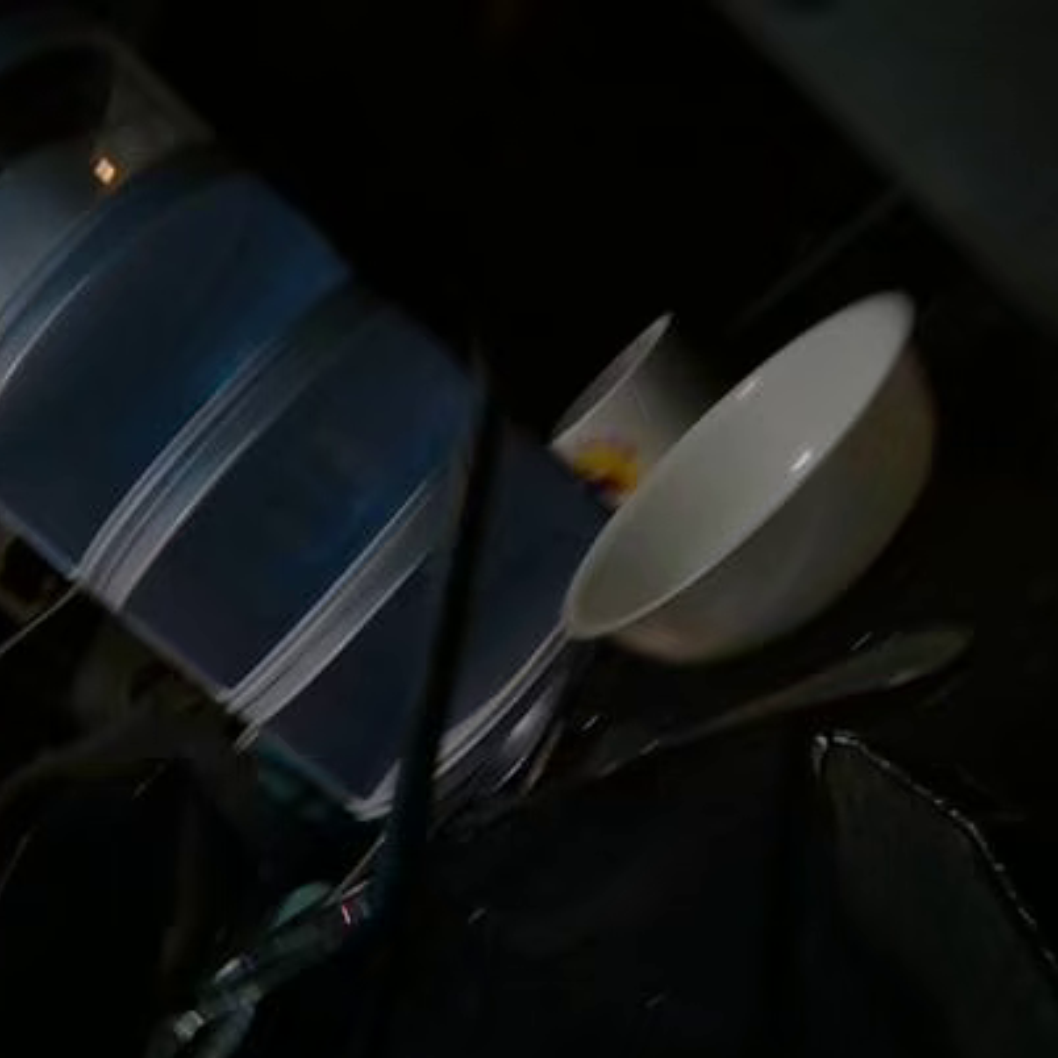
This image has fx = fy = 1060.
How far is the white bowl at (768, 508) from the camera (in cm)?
33.7
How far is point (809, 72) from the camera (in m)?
0.327
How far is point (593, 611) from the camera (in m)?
0.412
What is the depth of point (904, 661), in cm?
29.7
